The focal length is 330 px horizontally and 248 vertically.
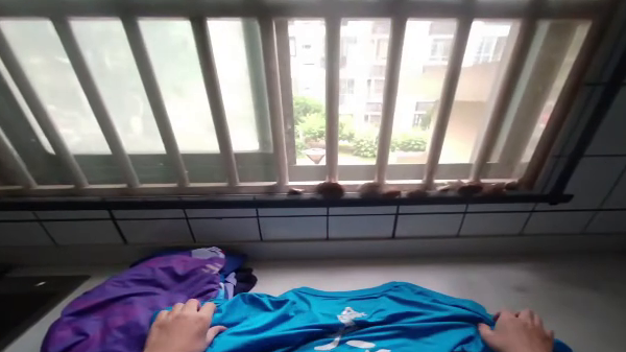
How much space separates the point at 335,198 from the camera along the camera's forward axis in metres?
0.70

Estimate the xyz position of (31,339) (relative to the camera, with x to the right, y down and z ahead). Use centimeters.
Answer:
(-45.8, 33.4, 45.8)

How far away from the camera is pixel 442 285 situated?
613 millimetres

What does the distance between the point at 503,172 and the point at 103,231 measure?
92.9 cm

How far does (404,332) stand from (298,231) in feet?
1.21

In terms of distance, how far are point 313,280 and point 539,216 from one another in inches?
21.41

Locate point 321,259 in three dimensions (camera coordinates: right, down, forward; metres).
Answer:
(0.019, 0.256, 0.756)

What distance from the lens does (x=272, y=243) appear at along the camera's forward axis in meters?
0.73

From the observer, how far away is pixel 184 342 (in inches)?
13.18

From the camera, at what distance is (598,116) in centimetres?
64.2

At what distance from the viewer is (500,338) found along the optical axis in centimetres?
37.2

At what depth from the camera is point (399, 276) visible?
2.128ft

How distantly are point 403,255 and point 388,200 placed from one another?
0.659 feet

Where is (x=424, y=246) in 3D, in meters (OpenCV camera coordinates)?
(0.267, 0.213, 0.750)

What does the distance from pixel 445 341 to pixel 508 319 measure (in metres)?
0.10

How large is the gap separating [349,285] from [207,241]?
1.143 feet

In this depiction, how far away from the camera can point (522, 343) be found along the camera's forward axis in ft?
1.14

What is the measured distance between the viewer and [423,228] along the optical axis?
28.70 inches
